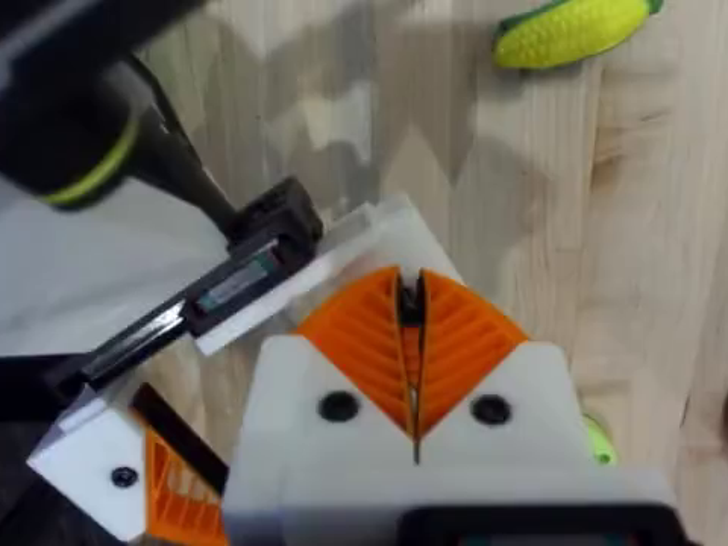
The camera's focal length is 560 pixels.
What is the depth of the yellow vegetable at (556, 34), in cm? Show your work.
Actual size: about 7.5 cm
Opposite edges: (493, 34), (633, 34)
Size in the image = 633 - 493 = 140 px
Distance from the camera = focal length * actual size / size in the image = 560 * 7.5 / 140 = 30.0 cm
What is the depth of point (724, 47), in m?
0.331
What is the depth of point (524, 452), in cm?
12.5
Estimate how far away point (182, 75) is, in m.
0.335
